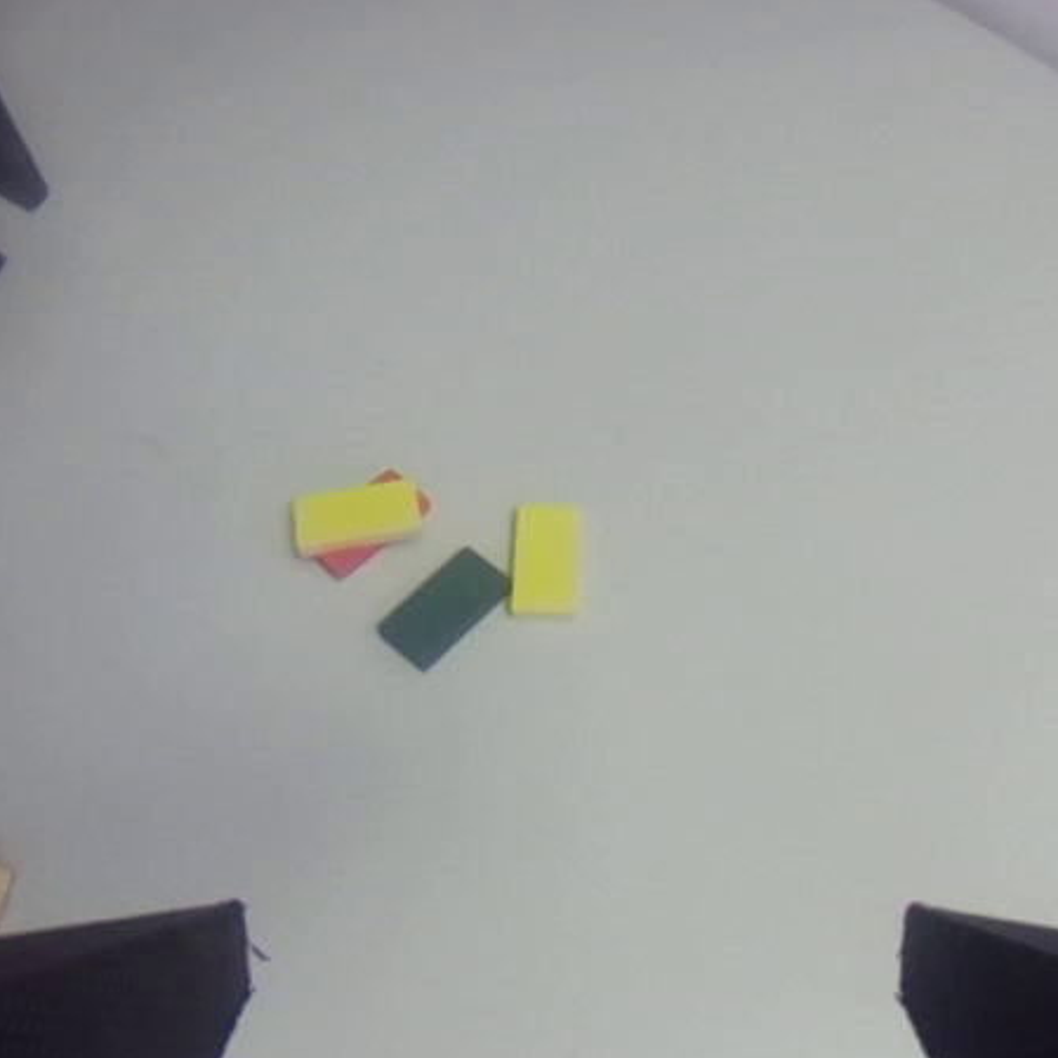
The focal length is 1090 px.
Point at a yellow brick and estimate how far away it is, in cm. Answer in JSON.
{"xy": [361, 512], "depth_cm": 35.5}
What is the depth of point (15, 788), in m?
0.31
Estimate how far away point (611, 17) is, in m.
0.54
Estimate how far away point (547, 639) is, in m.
0.34
